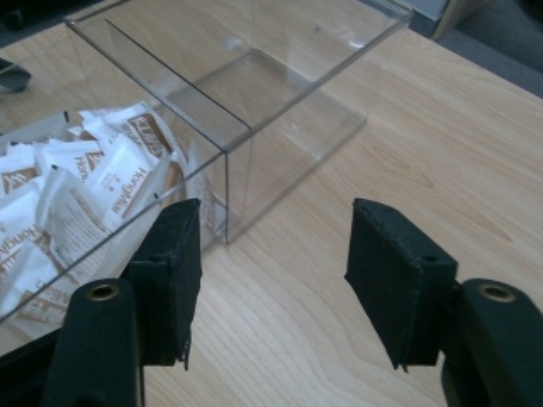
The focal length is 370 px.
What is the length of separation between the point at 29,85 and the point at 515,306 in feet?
0.955

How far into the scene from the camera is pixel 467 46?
1.471m

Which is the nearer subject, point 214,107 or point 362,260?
point 362,260

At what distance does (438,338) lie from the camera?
0.076m

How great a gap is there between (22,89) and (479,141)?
38.7cm

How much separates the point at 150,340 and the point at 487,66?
65.35 inches

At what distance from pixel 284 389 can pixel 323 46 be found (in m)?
0.290

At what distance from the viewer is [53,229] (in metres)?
0.194

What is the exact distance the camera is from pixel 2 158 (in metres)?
0.223

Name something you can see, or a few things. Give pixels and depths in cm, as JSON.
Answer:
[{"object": "box wall", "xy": [226, 134], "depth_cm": 19.8}, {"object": "sachets", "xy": [48, 204], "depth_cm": 19.3}]

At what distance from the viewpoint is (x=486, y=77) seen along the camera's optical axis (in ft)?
1.359

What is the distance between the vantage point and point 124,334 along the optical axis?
5.5cm

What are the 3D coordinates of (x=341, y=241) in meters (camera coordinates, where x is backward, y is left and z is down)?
(-0.290, -0.054, 0.030)

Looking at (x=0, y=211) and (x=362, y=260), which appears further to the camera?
(x=0, y=211)

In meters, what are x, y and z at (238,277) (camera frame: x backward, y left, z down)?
(-0.266, 0.024, 0.053)

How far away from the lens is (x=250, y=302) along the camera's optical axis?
10.11 inches

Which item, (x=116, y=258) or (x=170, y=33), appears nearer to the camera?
(x=116, y=258)

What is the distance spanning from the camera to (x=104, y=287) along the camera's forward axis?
67mm
